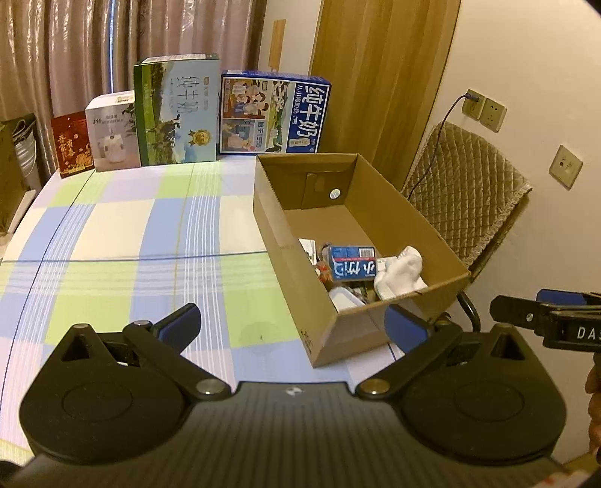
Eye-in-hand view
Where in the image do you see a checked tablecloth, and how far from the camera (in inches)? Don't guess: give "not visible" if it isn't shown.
(113, 240), 16.7 inches
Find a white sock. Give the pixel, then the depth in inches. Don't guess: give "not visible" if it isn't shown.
(400, 272), 14.7 inches
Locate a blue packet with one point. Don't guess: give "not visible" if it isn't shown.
(353, 263)
